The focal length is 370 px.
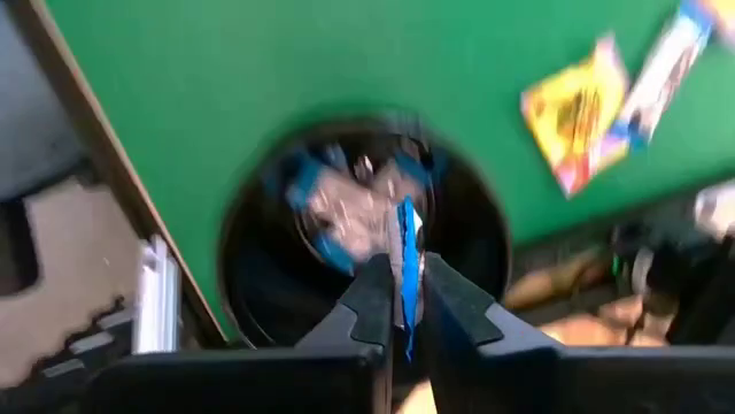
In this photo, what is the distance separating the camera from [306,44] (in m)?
0.258

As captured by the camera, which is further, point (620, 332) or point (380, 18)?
point (620, 332)

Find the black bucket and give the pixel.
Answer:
(264, 286)

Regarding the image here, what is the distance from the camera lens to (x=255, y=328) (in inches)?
7.98

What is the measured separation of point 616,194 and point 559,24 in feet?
0.456

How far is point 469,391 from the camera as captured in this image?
61 mm

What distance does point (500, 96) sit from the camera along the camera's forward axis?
272 mm

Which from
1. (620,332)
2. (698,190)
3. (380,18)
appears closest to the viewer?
(380,18)

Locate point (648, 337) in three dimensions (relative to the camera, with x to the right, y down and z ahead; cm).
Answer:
(23.9, 11.3, 32.1)

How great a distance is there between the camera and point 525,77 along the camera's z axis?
268mm

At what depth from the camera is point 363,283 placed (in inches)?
3.25

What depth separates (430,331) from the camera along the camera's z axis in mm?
83

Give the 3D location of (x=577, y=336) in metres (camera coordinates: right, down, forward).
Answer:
(0.184, 0.117, 0.335)

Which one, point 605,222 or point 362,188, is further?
point 605,222

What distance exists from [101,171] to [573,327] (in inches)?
16.27

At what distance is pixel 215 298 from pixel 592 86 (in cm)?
34.0

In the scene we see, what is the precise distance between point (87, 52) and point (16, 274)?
43.9 centimetres

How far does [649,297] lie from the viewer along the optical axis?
26.0cm

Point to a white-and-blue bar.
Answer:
[404,235]
